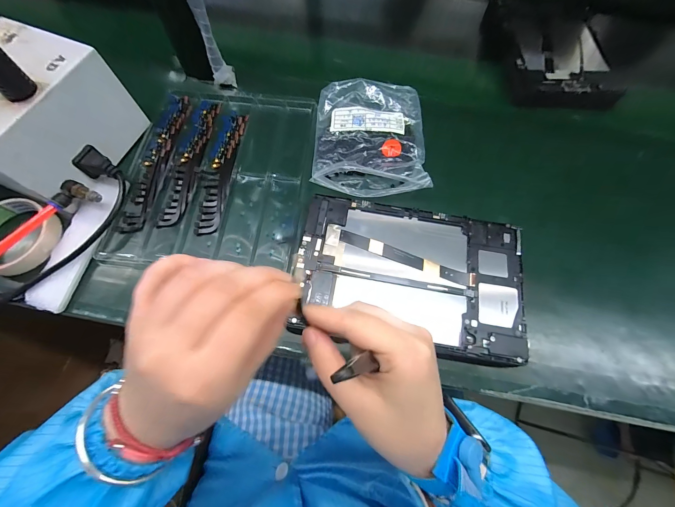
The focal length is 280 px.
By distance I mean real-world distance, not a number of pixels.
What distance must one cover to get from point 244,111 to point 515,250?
1.287ft

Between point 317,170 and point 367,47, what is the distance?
838 mm

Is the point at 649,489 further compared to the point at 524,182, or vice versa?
the point at 649,489

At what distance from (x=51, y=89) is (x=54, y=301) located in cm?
21.3

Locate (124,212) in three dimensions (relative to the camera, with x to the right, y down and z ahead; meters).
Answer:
(-0.254, -0.049, 0.339)

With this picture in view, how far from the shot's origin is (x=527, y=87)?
0.426 meters

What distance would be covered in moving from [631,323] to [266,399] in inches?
18.77

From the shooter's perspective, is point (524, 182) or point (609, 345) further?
point (524, 182)

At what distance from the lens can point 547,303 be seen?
0.322m

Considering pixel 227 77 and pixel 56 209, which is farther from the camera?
pixel 227 77

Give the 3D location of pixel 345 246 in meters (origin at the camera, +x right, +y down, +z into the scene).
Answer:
(0.008, -0.007, 0.309)

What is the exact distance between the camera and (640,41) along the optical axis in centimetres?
122.2

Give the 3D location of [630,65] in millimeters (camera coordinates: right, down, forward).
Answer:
(1314, -845, 1275)

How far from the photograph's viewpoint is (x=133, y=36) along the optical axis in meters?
1.503

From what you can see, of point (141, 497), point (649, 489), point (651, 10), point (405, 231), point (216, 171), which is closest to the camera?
point (141, 497)

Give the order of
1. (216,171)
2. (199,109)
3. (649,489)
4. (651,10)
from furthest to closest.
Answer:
1. (651,10)
2. (649,489)
3. (199,109)
4. (216,171)

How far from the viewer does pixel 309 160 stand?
0.374 m

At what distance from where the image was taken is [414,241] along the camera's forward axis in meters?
0.314

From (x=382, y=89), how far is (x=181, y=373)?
40.5 cm

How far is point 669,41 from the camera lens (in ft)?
3.766

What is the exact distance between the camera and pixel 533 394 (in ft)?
0.945

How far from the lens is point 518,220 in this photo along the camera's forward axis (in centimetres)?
35.9
